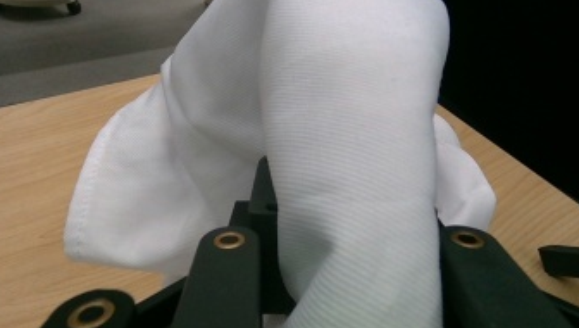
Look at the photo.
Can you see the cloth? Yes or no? yes
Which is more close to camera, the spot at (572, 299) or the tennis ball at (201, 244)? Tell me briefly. I don't see any tennis ball in this image.
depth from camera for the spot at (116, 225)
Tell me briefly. The scene depth at the spot at (116, 225) is 109 millimetres.
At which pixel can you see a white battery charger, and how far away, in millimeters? I can't tell, because I don't see any white battery charger.
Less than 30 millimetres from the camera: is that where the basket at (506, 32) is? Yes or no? I can't find the basket in this picture.
